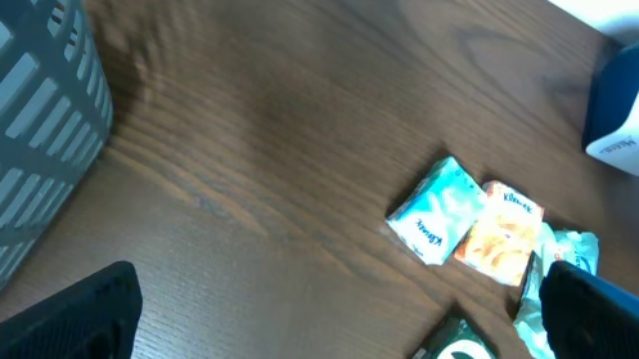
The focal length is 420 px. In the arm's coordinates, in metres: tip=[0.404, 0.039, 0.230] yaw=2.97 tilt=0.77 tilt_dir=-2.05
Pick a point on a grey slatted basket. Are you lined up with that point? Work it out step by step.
Grey slatted basket: pixel (16, 86)
Where the gripper would land, going straight down: (244, 262)
Error right in the image ~ -0.103 m
Error up in the image ~ 0.065 m
Image right, in the arm's axes = (cos(yaw), sin(yaw)) = (cos(2.97), sin(2.97)) = (-0.985, 0.171)
Image up, in the arm's axes = (-sin(yaw), cos(yaw)) = (-0.171, -0.985)
Move = error right * image right + error up * image up = -0.103 * (-0.985, 0.171) + 0.065 * (-0.171, -0.985) = (0.090, -0.082) m
Target = tip + move = (0.404, 0.039) + (0.090, -0.082) = (0.494, -0.043) m
Length of the move = sqrt(0.090**2 + (-0.082)**2) = 0.122 m
Lined up (within 0.02 m)? 0.122 >= 0.02, so no
